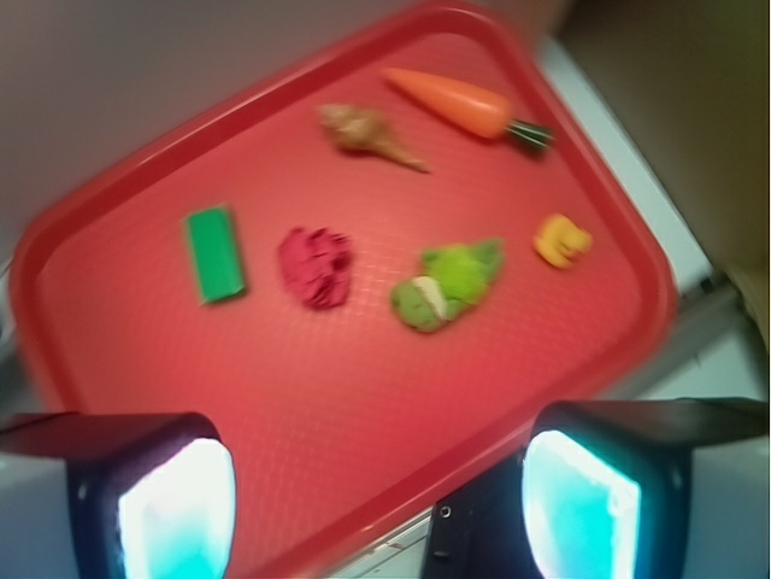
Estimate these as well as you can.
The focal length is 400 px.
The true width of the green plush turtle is 45 mm.
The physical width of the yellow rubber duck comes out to 30 mm.
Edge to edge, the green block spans 28 mm.
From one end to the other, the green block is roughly 60 mm.
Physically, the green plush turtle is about 67 mm in length.
